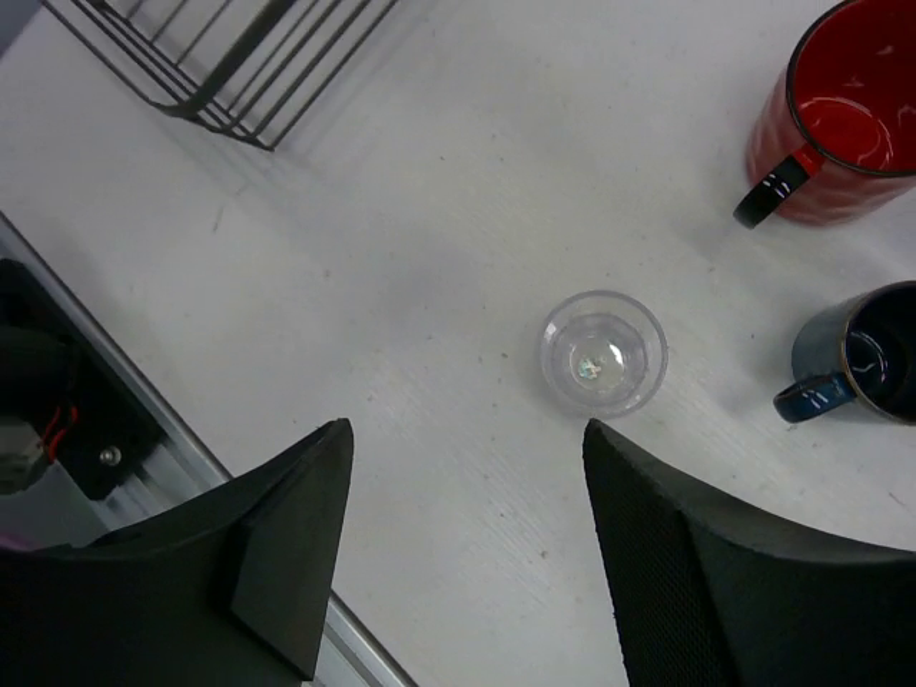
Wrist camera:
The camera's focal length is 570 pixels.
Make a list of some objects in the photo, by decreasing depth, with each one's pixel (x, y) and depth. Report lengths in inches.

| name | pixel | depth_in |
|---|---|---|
| metal wire rack | [249, 72] | 16.2 |
| clear glass cup | [603, 354] | 13.4 |
| red mug | [833, 140] | 12.6 |
| dark blue mug | [862, 348] | 11.9 |

